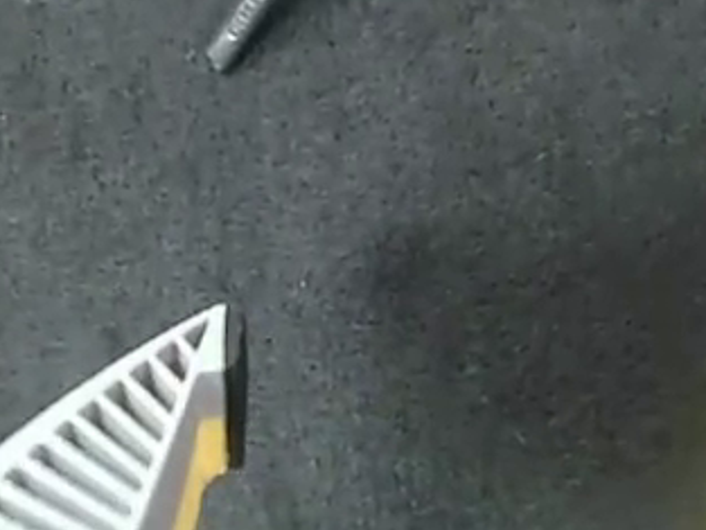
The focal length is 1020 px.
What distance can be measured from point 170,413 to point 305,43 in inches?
3.09

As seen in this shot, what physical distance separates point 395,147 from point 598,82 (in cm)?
3.2

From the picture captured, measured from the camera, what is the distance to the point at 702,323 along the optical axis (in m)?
0.146

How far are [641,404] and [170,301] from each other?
0.255ft

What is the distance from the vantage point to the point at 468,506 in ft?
0.515

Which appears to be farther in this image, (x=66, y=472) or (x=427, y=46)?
(x=427, y=46)

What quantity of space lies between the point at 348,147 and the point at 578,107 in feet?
0.120

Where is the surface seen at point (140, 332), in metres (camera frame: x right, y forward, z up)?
(-0.037, 0.176, -0.012)

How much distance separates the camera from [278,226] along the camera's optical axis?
0.168m

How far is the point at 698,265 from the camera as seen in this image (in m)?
0.146

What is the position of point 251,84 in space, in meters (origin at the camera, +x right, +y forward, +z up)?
(-0.017, 0.170, 0.031)

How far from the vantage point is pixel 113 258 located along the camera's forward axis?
17.8 centimetres

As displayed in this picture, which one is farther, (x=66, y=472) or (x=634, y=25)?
(x=634, y=25)

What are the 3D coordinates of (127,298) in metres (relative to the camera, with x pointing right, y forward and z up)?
(-0.039, 0.177, -0.006)

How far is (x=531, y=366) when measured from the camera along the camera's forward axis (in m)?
0.154

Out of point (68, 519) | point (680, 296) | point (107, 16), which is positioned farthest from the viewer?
point (107, 16)

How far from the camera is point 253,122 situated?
17.0cm

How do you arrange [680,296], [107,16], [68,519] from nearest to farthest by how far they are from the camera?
[68,519] < [680,296] < [107,16]

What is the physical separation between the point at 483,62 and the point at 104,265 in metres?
0.075

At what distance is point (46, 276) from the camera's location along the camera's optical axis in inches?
7.21

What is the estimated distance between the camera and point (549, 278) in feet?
0.501
